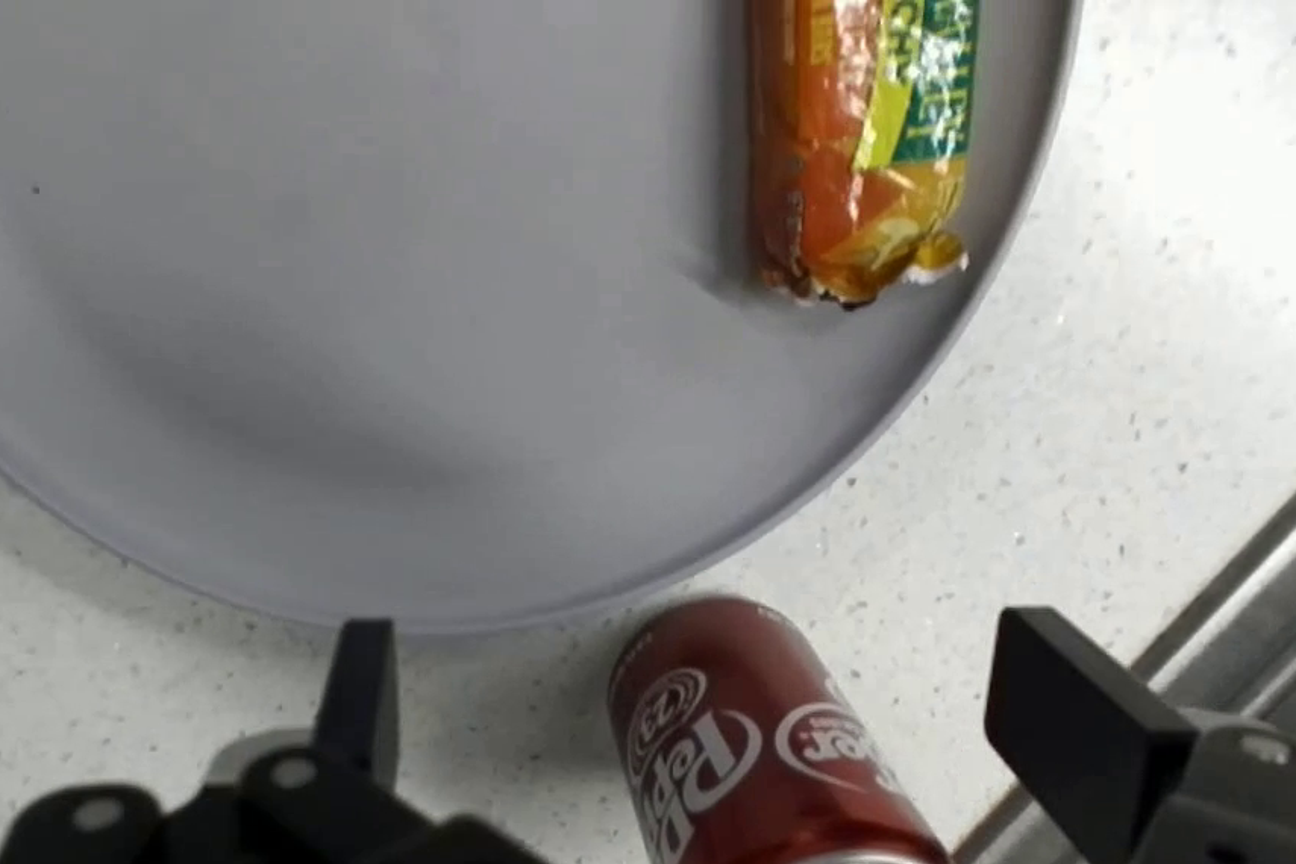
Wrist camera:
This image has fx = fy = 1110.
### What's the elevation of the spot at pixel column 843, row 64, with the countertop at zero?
2.8 centimetres.

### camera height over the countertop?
26.0 centimetres.

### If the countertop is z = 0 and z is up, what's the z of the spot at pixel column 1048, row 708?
13.9 centimetres.

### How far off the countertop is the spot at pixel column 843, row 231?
2.7 centimetres.

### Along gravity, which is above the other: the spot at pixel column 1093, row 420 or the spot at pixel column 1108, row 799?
The spot at pixel column 1108, row 799.

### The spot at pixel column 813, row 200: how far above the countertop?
2.7 centimetres.

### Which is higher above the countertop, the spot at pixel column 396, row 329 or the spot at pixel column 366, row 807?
The spot at pixel column 366, row 807.

